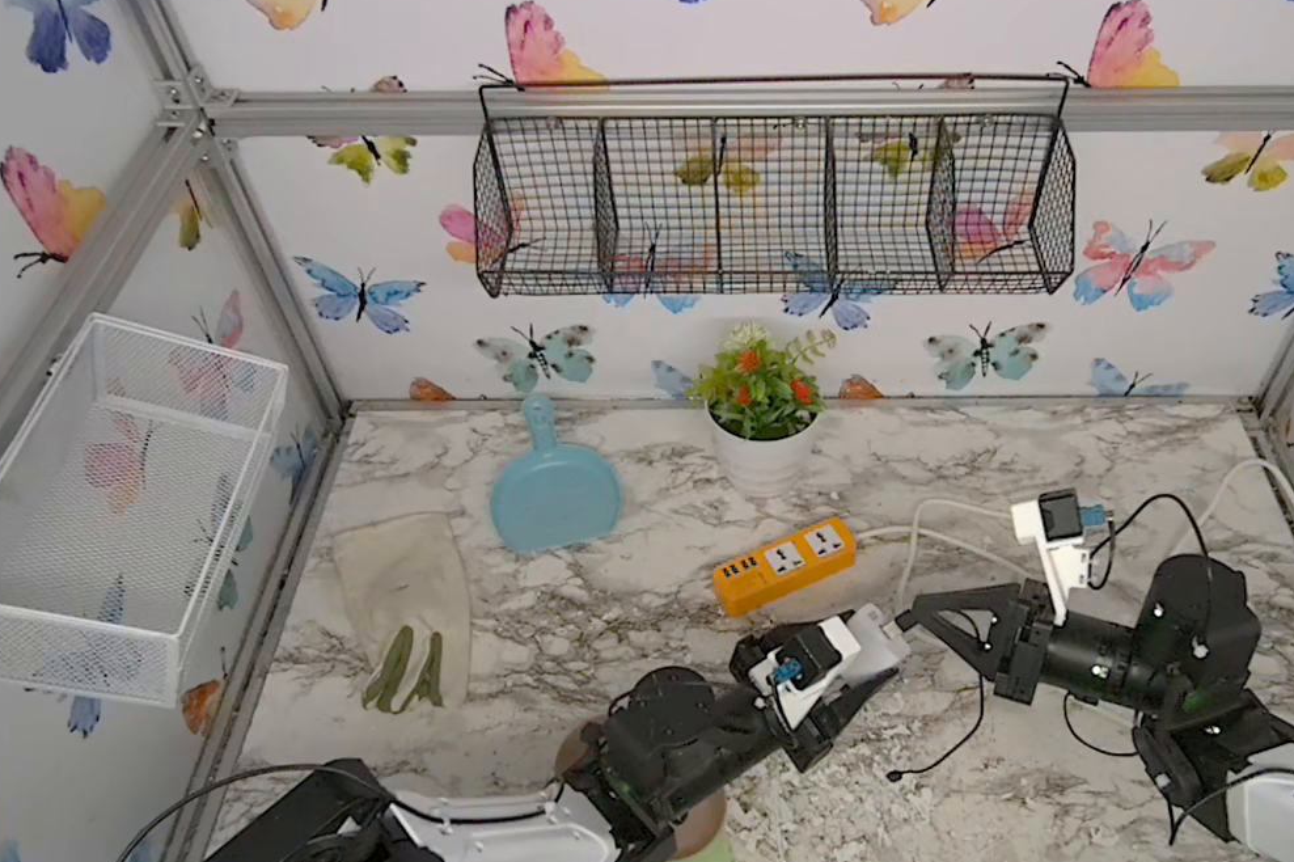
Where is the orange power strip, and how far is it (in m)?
(827, 548), 1.059 m
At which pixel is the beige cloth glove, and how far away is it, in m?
(398, 573), 1.064 m
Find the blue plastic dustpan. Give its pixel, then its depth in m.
(550, 495), 1.136 m
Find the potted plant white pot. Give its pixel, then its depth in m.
(758, 468), 1.103 m
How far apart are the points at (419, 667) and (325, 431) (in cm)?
43.9
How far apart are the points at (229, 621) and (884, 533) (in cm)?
72.0
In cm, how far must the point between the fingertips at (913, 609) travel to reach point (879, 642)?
3.6
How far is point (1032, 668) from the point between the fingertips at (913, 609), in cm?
10.5
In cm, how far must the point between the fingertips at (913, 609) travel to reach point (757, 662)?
12.6
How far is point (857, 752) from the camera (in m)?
0.94
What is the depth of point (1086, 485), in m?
1.16
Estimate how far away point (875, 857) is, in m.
0.88
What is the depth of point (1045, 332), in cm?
120.1
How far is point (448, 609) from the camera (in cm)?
104.0
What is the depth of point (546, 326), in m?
1.19
